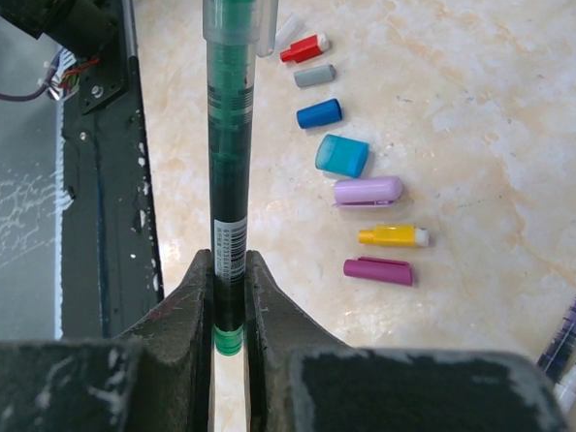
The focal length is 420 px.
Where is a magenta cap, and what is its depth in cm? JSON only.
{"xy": [388, 271], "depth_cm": 25.2}
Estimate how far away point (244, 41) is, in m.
0.081
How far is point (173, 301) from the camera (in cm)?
9.8
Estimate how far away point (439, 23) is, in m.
0.296
